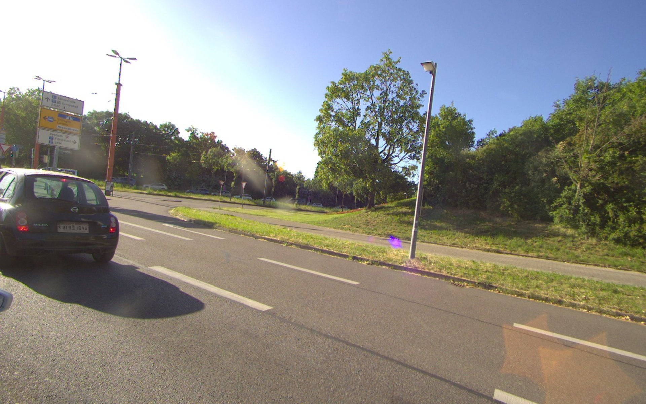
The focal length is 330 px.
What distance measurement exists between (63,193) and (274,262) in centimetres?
464

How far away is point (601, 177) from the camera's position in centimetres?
1584

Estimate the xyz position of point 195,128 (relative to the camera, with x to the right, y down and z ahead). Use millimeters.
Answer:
(-29995, -18389, 77163)

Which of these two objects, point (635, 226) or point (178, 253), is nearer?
point (178, 253)

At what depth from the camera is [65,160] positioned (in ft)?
204

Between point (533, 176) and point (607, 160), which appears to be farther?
point (533, 176)

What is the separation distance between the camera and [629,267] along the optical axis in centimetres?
1247

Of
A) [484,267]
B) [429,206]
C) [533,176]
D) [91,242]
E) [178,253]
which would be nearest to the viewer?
[91,242]

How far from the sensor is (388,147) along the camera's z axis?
22.1 metres

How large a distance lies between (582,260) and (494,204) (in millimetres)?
6580

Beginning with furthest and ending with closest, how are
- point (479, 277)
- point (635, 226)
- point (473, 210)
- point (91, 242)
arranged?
1. point (473, 210)
2. point (635, 226)
3. point (479, 277)
4. point (91, 242)

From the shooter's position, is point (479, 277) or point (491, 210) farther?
point (491, 210)

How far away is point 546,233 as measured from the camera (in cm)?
1621

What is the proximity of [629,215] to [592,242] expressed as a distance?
1916 millimetres

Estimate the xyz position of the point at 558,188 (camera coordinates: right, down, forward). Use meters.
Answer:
(12.07, -1.15, 17.14)

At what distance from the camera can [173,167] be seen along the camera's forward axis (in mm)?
73982

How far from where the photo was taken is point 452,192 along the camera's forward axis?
21.2m

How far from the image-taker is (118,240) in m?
6.11

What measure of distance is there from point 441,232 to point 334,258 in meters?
9.56

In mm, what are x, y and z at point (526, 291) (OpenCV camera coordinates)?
(5012, 1927, 8248)

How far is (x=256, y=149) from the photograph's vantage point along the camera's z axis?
78808mm

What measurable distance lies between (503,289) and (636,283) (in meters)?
5.02

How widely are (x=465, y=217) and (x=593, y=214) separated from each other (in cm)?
596
